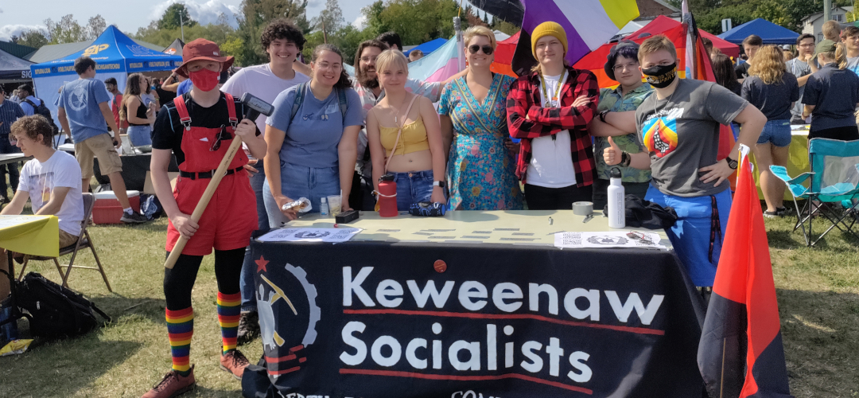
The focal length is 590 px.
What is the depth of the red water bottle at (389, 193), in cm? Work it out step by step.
Endpoints: (386, 174), (388, 217)
True size ≈ 22.7 cm
Size in the image = √((388 − 386)² + (217 − 174)²) = 43 px
Distance = focal length × true size ÷ size in the image = 590 × 22.7 ÷ 43 = 311.5 cm
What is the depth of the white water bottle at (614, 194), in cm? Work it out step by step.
Endpoints: (615, 167), (615, 228)
True size ≈ 26.9 cm
Size in the image = 228 − 167 = 61 px
Distance = focal length × true size ÷ size in the image = 590 × 26.9 ÷ 61 = 260.2 cm
